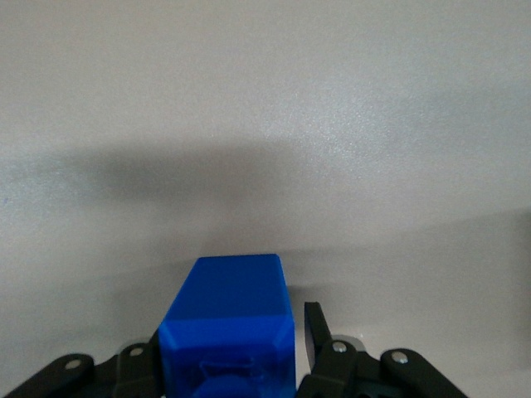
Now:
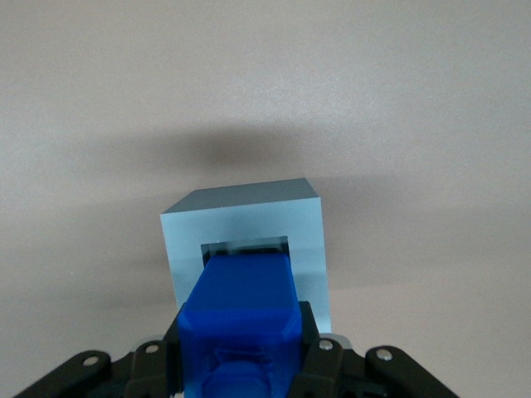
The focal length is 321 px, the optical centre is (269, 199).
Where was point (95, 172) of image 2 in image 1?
[415, 189]
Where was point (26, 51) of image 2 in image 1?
[331, 15]
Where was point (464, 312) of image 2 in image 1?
out of view
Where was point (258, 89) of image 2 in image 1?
out of view
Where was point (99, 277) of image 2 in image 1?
[402, 344]
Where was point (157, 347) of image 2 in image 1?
on the gripper
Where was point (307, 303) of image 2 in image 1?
on the gripper
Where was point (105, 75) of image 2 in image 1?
[443, 47]
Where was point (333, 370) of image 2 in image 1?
on the gripper
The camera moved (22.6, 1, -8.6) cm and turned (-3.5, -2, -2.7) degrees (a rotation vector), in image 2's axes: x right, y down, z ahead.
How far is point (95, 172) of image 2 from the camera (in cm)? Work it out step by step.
Same point in image 1: (415, 189)
Lens distortion: small
With the camera's turn undone = (415, 189) rotated by (3.5, 2, 2.7) degrees = (430, 176)
Parallax in x = 430 - 95 = 335 px
Pixels from centre = 430 - 269 = 161 px
Depth = (focal length * move right - pixels from centre * move ahead) / parallax = (321 * 22.6 - 161 * (-8.6)) / 335 = (7254.6 - (-1384.6)) / 335 = 8639.2 / 335 = 25.8 cm
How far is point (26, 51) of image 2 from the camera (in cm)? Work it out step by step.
Same point in image 1: (331, 15)
Lens distortion: small
With the camera's turn undone = (331, 15) rotated by (3.5, 2, 2.7) degrees = (355, -10)
Parallax in x = 355 - 26 = 329 px
Pixels from centre = 355 - 269 = 86 px
Depth = (focal length * move right - pixels from centre * move ahead) / parallax = (321 * 22.6 - 86 * (-8.6)) / 329 = (7254.6 - (-739.6)) / 329 = 7994.2 / 329 = 24.3 cm
